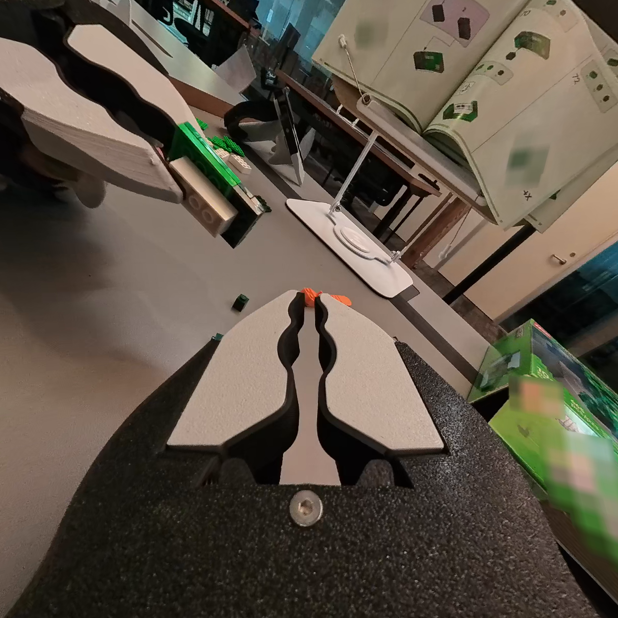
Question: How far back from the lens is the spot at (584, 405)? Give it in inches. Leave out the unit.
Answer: 10.4

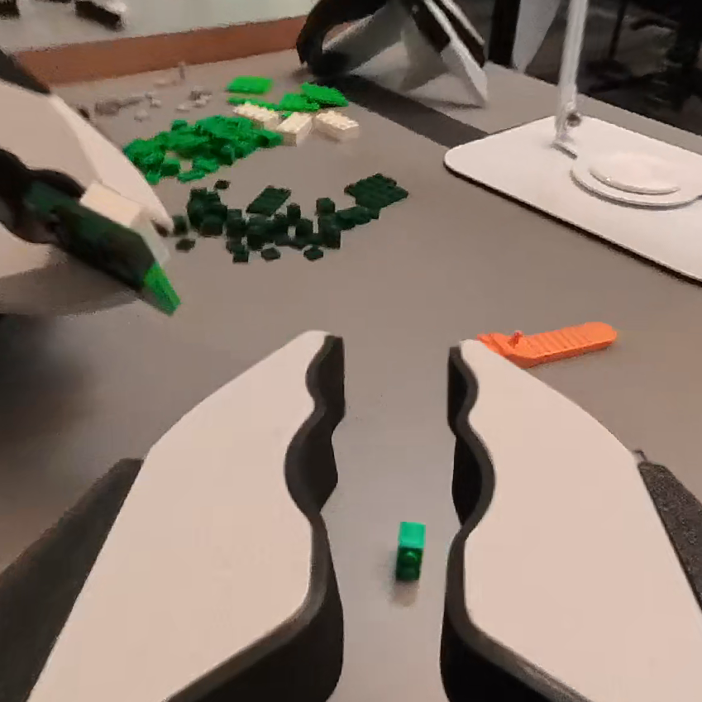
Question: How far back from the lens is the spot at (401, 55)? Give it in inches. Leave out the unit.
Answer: 26.8

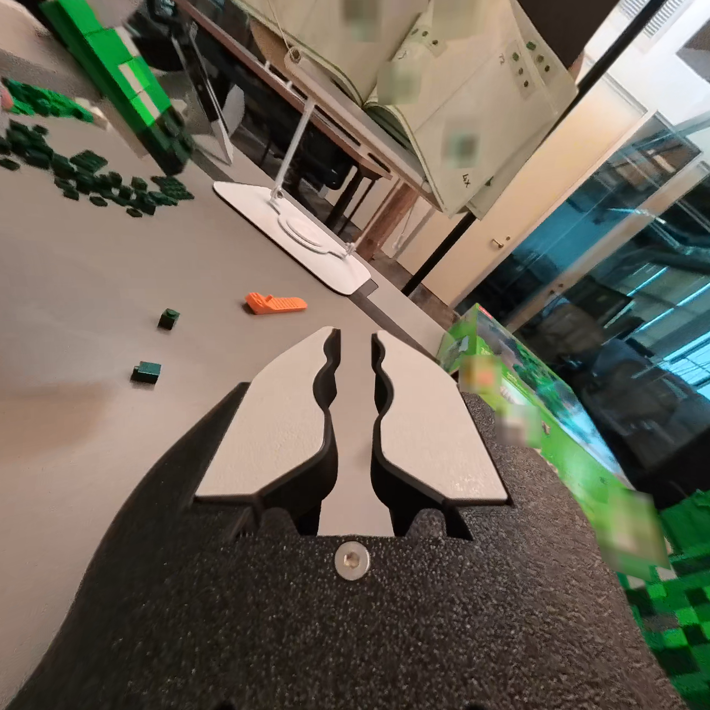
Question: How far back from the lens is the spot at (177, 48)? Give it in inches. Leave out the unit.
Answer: 15.1

